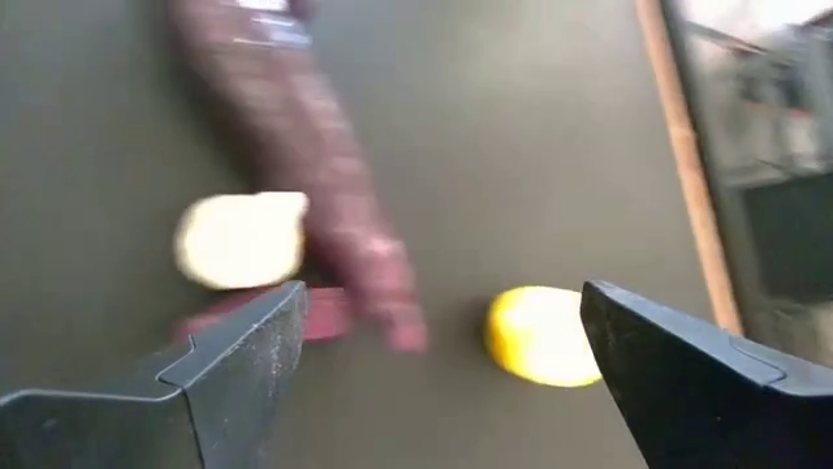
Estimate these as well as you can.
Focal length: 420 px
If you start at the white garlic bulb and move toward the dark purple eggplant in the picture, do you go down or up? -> up
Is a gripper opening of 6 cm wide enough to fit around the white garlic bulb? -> Yes.
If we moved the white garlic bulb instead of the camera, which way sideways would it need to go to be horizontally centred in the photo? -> right
